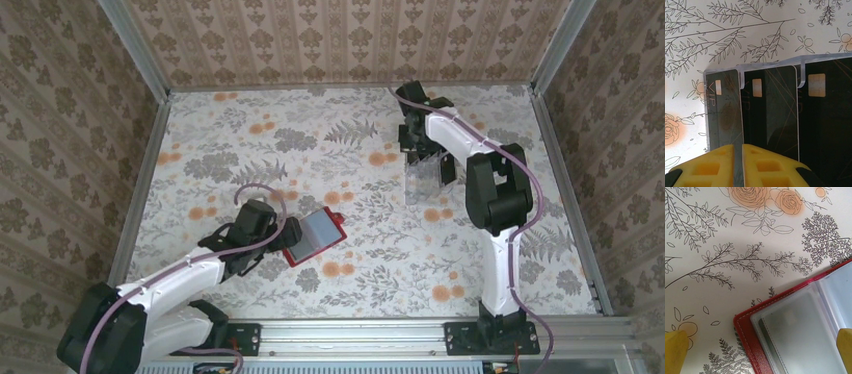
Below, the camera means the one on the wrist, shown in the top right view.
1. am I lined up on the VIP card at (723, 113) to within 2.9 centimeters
Yep.
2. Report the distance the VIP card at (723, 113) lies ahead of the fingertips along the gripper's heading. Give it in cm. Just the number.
3.2
